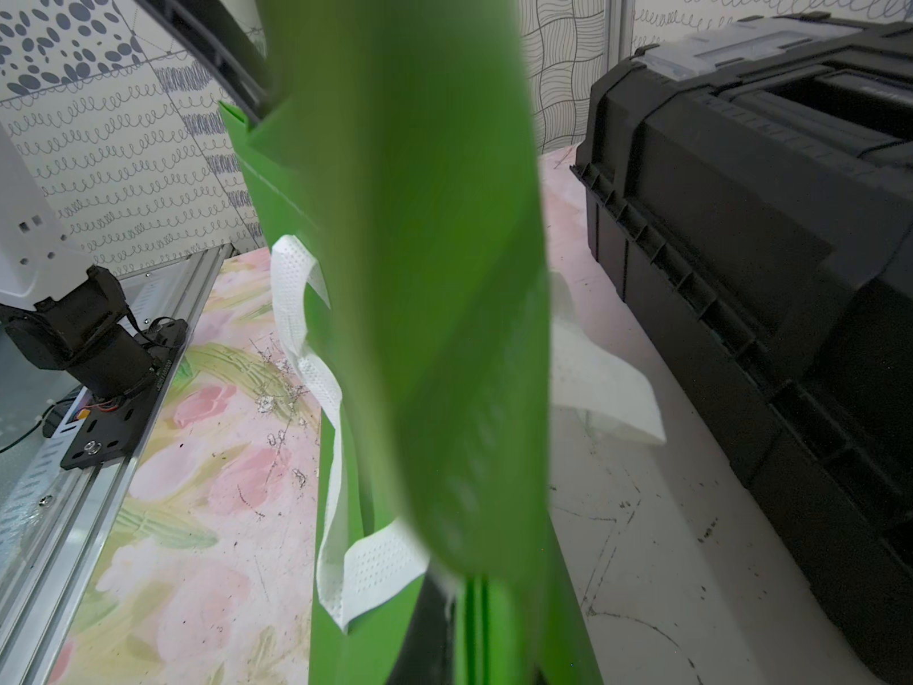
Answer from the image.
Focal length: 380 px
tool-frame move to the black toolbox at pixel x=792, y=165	154 millimetres right, then 74 millimetres up, then 131 millimetres forward.
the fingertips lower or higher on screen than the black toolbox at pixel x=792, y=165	Lower.
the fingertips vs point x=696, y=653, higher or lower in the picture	Higher.
